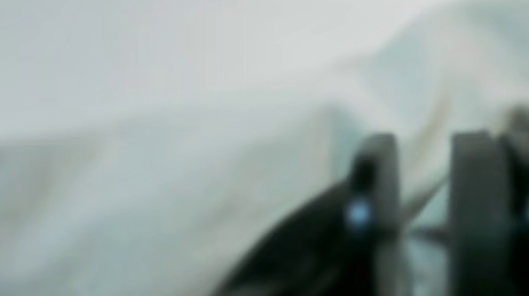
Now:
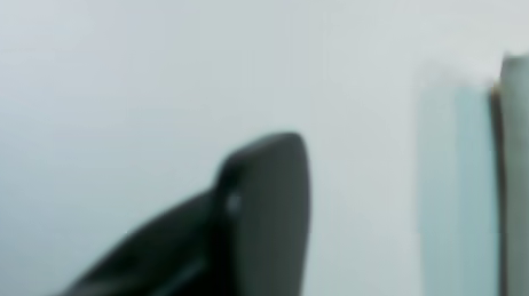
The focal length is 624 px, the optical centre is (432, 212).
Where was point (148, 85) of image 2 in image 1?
out of view
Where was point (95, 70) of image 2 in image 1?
out of view
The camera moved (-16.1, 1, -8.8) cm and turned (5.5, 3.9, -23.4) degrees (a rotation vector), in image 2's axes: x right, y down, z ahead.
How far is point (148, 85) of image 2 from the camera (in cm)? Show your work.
Match in image 1: out of view, so can't triangulate
Estimated depth: about 15.4 cm
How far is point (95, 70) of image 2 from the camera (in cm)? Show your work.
Match in image 1: out of view, so can't triangulate
Estimated depth: about 14.8 cm
